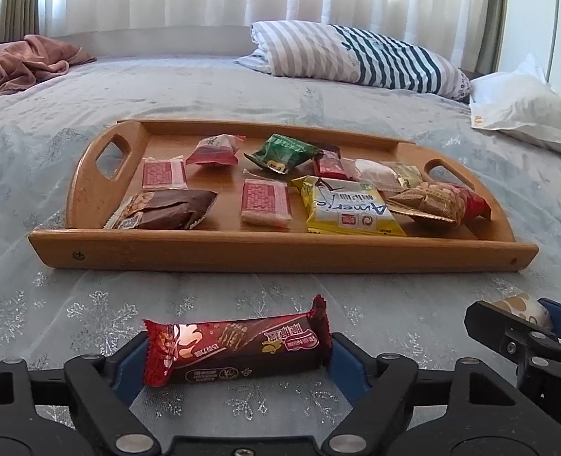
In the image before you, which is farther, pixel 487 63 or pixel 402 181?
pixel 487 63

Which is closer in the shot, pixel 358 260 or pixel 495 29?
pixel 358 260

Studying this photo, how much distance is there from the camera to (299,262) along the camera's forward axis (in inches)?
8.49

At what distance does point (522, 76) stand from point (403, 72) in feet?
1.61

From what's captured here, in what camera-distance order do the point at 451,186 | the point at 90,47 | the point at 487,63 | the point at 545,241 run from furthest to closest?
the point at 487,63 → the point at 90,47 → the point at 545,241 → the point at 451,186

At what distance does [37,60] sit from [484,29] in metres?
2.08

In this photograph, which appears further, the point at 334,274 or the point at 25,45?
the point at 25,45

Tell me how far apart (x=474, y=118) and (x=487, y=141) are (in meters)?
0.25

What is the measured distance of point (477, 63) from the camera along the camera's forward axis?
1645 mm

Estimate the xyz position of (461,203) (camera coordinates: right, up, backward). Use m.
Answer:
(0.144, 0.021, -0.264)

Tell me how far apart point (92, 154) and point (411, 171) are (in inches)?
11.96

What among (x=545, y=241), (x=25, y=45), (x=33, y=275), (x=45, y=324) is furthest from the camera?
(x=25, y=45)

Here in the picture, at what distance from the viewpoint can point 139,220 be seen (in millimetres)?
222

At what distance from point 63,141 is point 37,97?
0.53 meters

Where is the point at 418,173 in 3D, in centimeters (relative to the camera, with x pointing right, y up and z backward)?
(14.8, 6.0, -36.8)

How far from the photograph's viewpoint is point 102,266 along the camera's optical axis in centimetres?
19.5

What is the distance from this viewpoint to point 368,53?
120.2 centimetres

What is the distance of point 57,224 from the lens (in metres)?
0.22

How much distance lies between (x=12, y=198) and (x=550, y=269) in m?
0.46

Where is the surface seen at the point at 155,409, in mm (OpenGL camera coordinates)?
(-49, -73, -127)

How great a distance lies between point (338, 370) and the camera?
0.414ft

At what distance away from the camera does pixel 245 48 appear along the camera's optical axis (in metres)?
1.51

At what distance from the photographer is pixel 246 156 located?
0.34m
